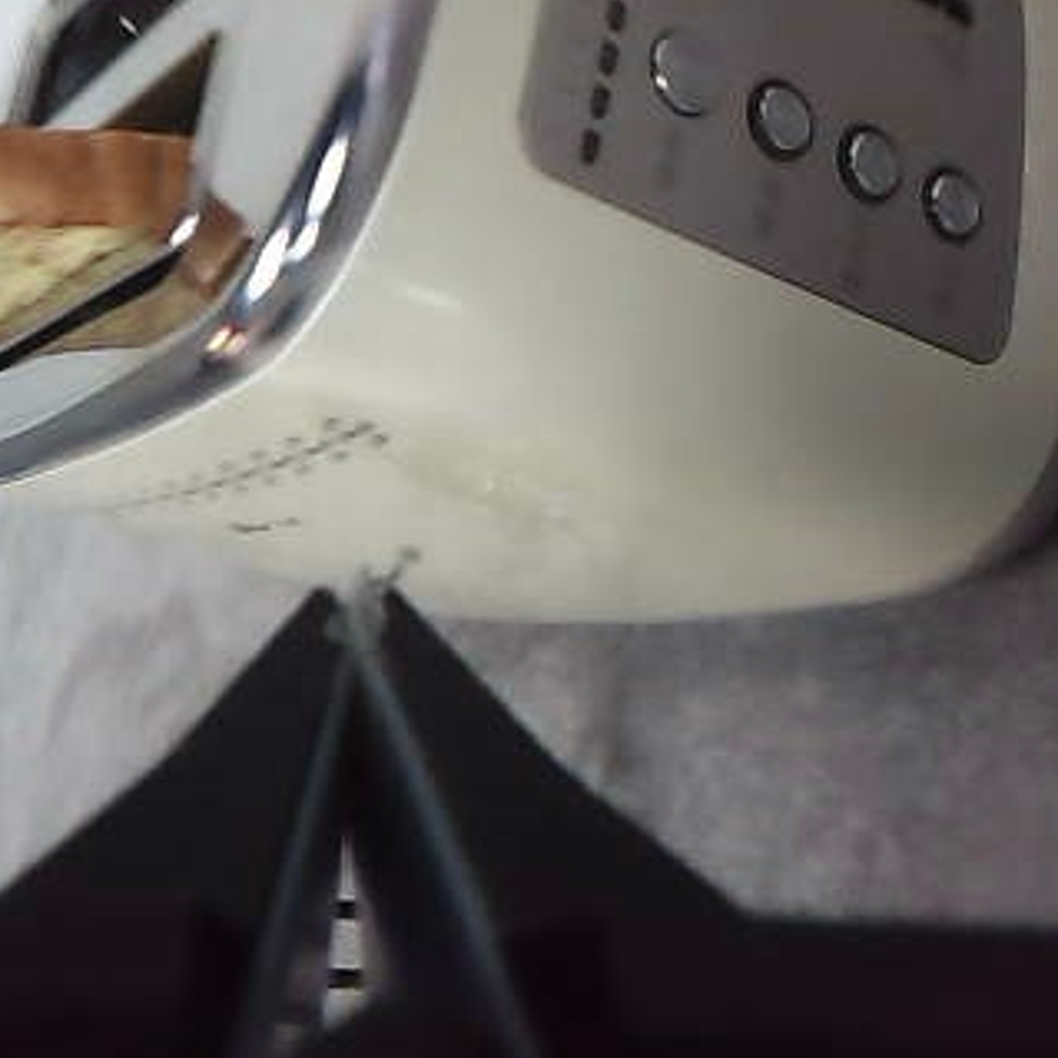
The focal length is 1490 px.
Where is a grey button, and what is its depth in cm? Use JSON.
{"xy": [681, 64], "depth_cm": 24.0}
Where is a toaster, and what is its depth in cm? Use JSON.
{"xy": [661, 283], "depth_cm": 23.8}
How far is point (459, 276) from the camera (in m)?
0.225
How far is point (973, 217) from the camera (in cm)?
26.9
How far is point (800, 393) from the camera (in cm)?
25.4
